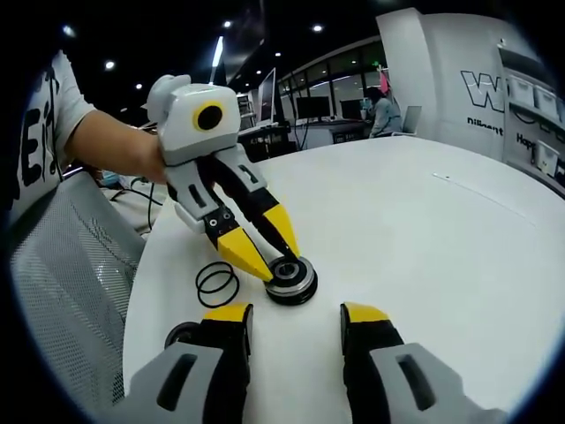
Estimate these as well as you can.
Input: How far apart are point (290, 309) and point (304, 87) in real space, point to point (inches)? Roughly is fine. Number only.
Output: 192
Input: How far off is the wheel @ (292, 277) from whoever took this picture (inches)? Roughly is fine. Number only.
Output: 5
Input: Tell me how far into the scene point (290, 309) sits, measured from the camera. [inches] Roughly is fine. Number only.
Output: 5
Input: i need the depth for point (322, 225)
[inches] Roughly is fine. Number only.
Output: 9
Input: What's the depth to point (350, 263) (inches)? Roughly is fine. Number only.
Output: 6
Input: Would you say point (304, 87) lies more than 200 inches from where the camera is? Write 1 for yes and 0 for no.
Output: 0
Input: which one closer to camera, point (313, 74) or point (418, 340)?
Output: point (418, 340)
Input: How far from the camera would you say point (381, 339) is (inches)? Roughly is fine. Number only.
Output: 2
